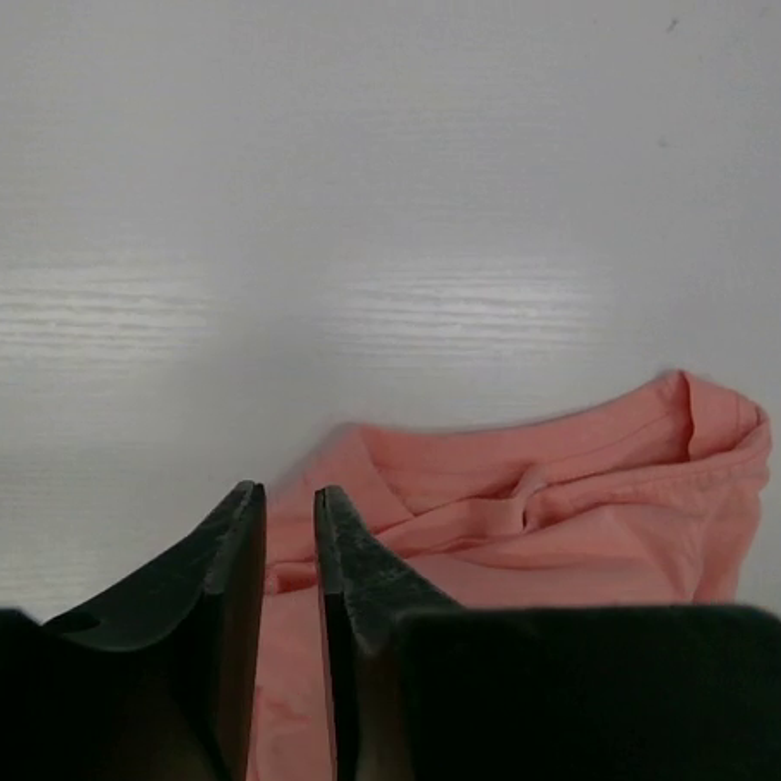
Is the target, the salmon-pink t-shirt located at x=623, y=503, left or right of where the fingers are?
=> right
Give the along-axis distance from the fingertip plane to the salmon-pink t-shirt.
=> ~2.8 in
